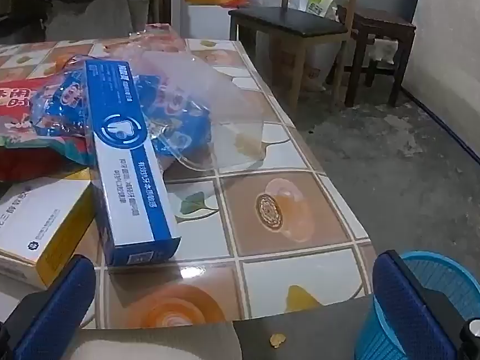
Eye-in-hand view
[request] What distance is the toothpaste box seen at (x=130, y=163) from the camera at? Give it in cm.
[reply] ~24.4 cm
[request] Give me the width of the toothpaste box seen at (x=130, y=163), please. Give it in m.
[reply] ~0.047 m
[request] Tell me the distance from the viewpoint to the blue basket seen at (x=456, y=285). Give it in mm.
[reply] ~533 mm
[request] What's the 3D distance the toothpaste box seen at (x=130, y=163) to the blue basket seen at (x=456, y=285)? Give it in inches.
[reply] ~25.2 in
